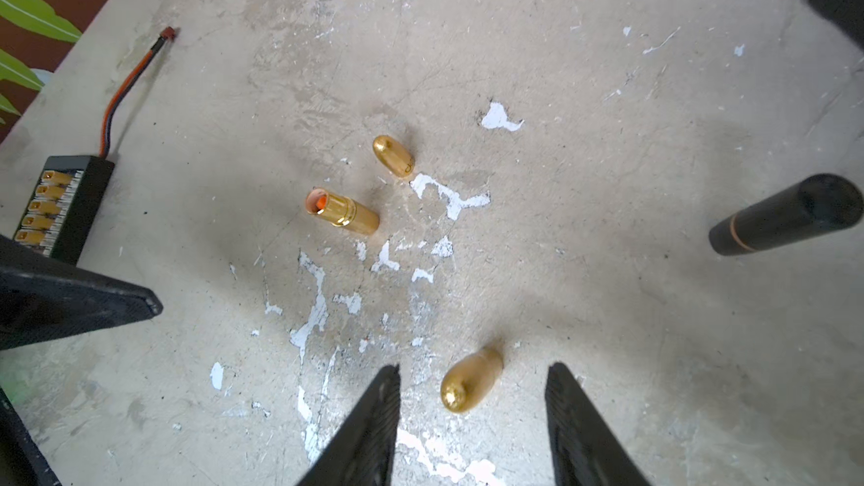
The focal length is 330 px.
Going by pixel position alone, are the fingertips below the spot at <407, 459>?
nope

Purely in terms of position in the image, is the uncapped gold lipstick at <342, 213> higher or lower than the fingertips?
higher

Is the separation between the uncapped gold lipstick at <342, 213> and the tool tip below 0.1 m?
nope

